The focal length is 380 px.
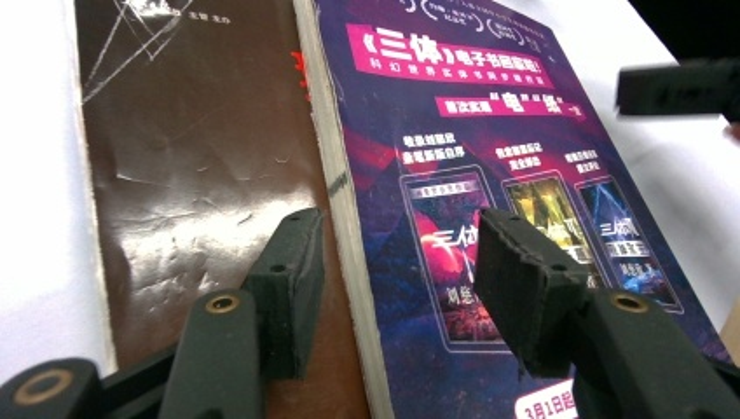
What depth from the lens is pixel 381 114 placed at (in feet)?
0.435

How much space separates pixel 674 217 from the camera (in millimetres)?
236

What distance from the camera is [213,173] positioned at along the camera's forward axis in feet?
0.366

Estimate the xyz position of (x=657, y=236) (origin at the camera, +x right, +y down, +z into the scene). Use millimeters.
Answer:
(147, 14, 192)

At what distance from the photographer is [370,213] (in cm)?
11.5

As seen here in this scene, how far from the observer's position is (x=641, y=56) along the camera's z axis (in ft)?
1.140

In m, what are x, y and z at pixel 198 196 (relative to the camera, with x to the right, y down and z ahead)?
(-0.049, -0.004, 0.107)

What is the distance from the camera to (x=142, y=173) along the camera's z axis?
102mm

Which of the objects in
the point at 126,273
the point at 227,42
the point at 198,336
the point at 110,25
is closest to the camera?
the point at 198,336

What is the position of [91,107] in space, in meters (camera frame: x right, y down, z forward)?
(-0.075, -0.028, 0.101)

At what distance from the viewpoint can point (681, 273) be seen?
19.0 cm

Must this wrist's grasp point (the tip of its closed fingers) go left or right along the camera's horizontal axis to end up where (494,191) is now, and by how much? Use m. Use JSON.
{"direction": "right", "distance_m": 0.039}

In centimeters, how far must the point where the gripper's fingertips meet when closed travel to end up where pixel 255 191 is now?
4.6

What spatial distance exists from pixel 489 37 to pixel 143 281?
0.621 ft

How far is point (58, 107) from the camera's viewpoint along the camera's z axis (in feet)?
0.343

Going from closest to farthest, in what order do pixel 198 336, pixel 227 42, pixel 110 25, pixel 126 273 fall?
pixel 198 336
pixel 126 273
pixel 110 25
pixel 227 42

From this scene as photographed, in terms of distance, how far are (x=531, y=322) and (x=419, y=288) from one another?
42 mm

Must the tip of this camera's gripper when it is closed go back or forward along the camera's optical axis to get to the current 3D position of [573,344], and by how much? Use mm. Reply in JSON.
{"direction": "back", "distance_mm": 43}

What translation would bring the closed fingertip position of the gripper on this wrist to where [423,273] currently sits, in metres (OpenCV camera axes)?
(0.007, 0.012, 0.002)

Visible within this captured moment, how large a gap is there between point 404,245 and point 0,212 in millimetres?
102

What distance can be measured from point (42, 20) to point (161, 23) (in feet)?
0.105

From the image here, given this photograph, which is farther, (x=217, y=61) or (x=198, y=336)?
(x=217, y=61)

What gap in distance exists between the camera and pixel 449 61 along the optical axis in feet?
0.552

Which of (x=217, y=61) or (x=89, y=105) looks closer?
(x=89, y=105)

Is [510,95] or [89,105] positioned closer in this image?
[89,105]

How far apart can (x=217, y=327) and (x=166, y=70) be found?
93 mm

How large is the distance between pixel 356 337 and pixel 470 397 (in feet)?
0.117
